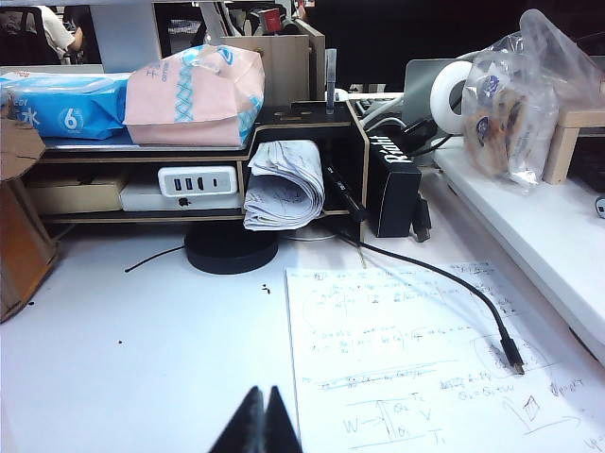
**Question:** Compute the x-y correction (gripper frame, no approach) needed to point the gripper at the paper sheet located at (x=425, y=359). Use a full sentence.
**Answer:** It's 9.5 centimeters to the right and 17.6 centimeters down in the gripper's frame.

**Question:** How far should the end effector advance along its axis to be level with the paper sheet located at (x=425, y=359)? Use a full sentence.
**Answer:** Counting only the direction the gripper points, the paper sheet located at (x=425, y=359) is ahead of the jaw tips by 16.6 centimeters.

